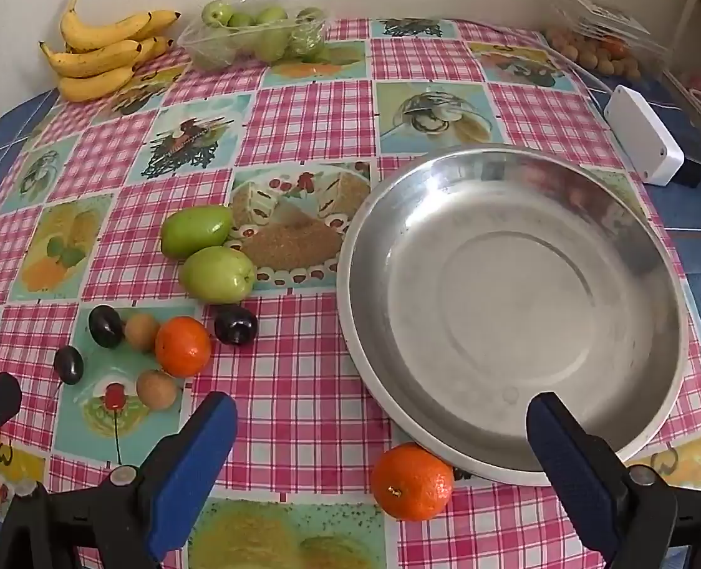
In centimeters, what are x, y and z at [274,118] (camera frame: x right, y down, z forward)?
(-7.6, -16.1, 34.3)

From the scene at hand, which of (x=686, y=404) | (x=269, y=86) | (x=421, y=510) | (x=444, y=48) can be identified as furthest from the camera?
(x=444, y=48)

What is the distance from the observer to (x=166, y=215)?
294 millimetres

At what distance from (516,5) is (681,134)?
30.0 centimetres

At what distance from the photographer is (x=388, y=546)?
0.168 m

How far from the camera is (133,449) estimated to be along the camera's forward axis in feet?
0.660

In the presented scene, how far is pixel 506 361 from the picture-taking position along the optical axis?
0.217 meters

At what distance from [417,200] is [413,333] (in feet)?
0.313

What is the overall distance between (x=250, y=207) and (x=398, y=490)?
22.7cm

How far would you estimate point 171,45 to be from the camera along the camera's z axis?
1.536 feet

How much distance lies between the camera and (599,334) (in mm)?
217

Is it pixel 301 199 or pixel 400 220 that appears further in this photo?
pixel 301 199

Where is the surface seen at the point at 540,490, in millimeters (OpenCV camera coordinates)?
(105, 117, 173)

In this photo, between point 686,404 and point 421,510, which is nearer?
point 421,510

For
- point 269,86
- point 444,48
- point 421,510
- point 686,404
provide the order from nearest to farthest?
1. point 421,510
2. point 686,404
3. point 269,86
4. point 444,48

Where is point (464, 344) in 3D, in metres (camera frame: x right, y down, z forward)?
(0.069, 0.037, 0.224)

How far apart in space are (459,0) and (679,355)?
0.529 meters

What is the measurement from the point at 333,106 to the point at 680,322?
0.348 meters

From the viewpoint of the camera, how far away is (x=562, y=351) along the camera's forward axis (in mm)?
215

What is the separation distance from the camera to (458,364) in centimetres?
21.8

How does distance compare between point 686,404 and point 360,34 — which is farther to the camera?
point 360,34

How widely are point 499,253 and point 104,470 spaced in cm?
31.2

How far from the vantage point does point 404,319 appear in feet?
0.766
